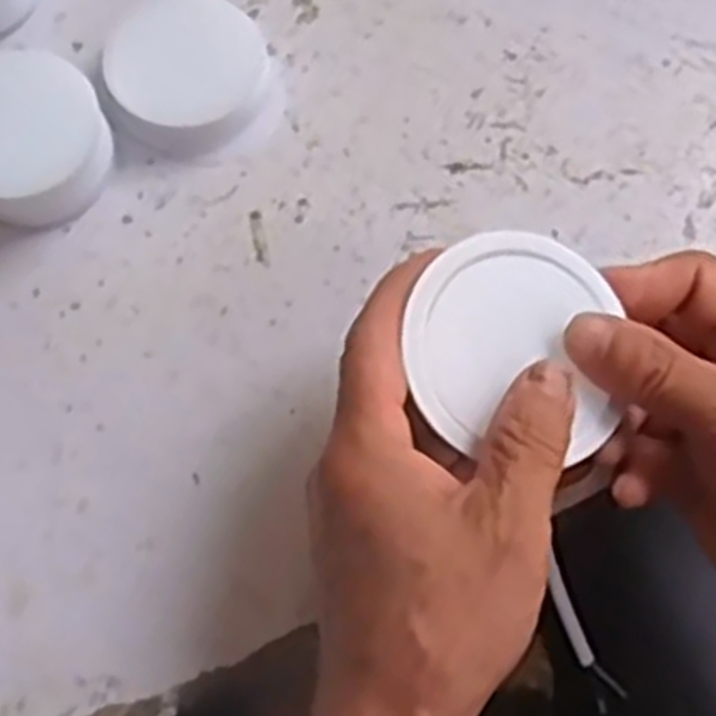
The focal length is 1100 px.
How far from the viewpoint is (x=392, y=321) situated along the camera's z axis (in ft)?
1.07

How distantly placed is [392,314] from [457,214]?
0.11 meters

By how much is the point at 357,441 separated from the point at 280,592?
0.10 m

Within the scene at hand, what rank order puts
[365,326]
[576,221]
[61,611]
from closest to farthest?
1. [365,326]
2. [61,611]
3. [576,221]

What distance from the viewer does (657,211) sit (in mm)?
422

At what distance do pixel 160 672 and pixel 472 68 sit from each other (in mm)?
257

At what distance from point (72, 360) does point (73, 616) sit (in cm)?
9.0

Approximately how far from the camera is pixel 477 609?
290 mm

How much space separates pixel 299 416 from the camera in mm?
393

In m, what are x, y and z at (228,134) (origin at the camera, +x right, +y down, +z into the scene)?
(-0.052, -0.089, 0.429)

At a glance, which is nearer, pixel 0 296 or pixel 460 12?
pixel 0 296

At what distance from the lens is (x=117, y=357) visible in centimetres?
40.2

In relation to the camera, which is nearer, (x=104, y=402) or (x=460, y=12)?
(x=104, y=402)

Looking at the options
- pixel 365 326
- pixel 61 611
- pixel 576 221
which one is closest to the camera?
pixel 365 326

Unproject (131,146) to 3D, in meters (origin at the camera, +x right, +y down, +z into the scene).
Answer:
(-0.090, -0.084, 0.428)

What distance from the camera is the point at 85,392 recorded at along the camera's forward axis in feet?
1.31

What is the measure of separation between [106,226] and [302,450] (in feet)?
0.38

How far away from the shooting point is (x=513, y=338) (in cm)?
33.3

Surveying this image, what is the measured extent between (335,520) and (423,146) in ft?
0.59

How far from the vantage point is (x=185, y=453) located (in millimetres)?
393

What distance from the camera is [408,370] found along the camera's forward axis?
0.33 metres

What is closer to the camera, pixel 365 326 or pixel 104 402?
pixel 365 326

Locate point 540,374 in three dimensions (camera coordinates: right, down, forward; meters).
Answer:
(0.052, 0.004, 0.321)
